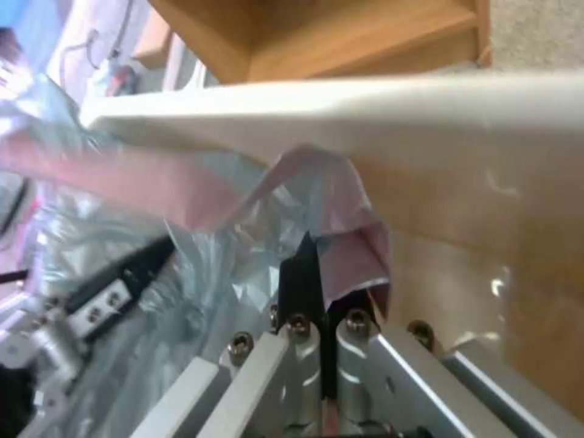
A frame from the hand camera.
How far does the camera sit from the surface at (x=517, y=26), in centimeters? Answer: ~38.4 cm
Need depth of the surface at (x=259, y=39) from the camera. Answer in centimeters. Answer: ~56.3 cm
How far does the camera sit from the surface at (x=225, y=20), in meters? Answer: ~0.520 m
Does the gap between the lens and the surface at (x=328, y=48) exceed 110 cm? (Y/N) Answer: N
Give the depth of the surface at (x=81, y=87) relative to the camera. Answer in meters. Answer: ~1.360 m
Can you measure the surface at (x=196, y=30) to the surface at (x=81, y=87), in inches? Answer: ~48.8 in
